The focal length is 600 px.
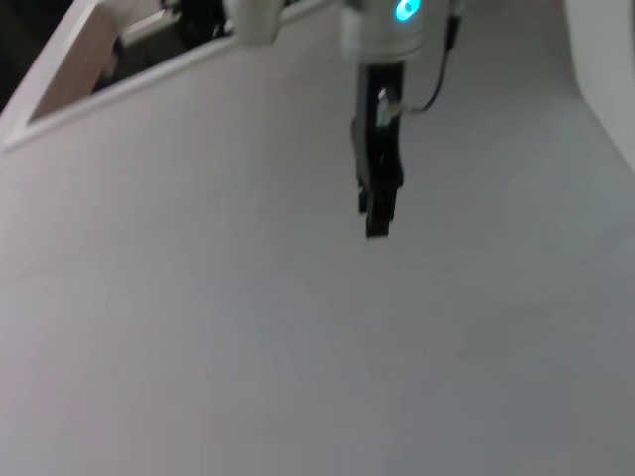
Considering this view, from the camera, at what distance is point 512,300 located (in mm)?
478

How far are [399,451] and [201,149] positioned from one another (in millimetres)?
481

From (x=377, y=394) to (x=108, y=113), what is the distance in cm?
67.2

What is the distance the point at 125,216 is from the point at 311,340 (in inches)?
13.45

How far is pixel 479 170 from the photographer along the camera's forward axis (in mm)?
574

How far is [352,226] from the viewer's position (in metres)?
0.594

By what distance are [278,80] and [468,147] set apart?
1.033ft

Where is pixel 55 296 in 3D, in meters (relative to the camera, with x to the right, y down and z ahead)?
(-0.298, 0.065, 0.711)

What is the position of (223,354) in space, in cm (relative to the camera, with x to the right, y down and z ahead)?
(-8.1, 10.6, 56.0)

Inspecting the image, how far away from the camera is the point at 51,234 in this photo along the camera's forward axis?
79.5cm

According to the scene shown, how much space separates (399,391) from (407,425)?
0.028m

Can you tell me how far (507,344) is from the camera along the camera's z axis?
458 millimetres

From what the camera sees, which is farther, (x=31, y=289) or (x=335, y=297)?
(x=31, y=289)

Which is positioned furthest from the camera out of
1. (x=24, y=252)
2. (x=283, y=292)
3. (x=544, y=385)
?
(x=24, y=252)

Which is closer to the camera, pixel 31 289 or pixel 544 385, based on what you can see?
pixel 544 385

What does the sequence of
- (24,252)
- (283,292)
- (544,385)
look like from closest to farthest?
(544,385), (283,292), (24,252)

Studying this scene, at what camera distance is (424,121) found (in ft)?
2.124

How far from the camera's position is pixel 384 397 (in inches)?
18.52

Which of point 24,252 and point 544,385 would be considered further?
point 24,252

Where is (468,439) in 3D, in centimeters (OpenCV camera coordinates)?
(11.0, 13.9, 42.5)

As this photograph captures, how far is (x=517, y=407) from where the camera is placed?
426mm

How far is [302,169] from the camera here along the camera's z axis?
67.7 cm

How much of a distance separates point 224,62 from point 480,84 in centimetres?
40.6
